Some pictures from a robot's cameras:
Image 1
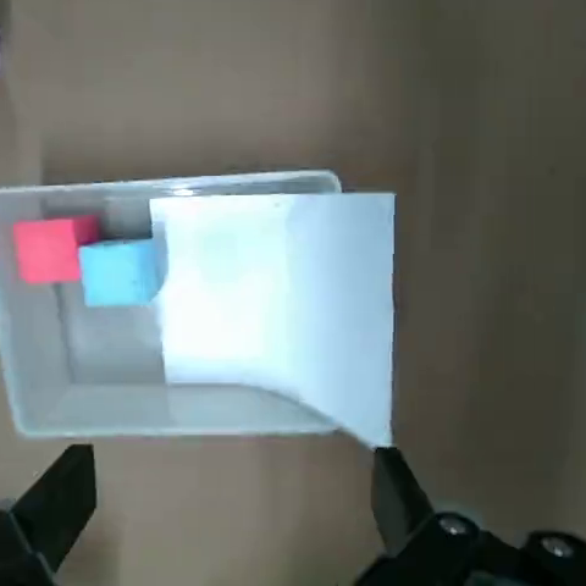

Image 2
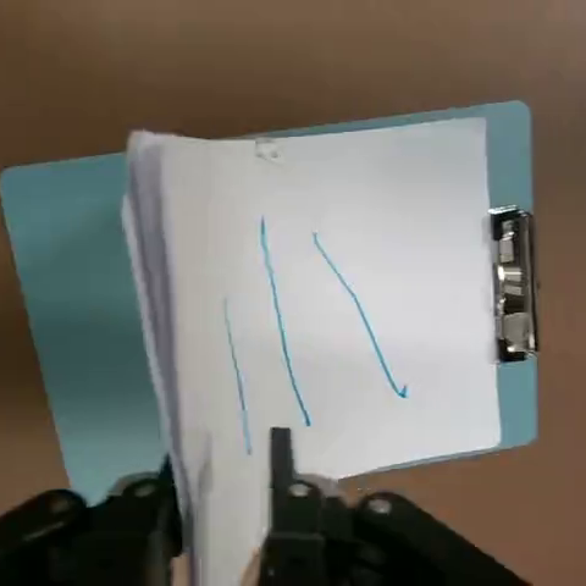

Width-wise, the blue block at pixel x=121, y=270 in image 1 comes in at 71 mm.
